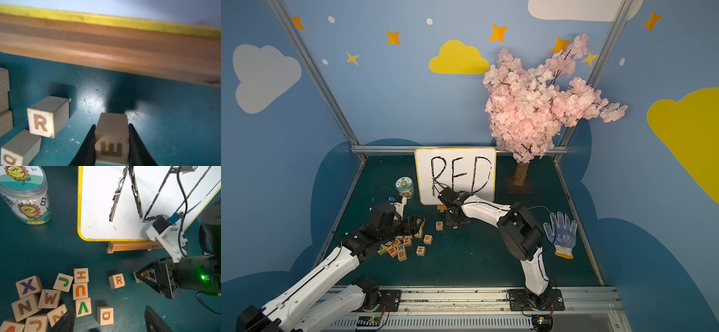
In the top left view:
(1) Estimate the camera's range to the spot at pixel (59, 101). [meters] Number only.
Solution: 0.114
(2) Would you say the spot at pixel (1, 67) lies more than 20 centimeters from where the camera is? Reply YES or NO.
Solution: NO
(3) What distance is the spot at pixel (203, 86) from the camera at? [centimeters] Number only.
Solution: 10.2
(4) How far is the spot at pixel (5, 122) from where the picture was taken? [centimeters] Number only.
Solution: 13.6
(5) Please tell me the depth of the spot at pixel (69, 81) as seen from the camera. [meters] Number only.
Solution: 0.118
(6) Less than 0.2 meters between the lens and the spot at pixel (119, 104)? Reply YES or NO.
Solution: YES
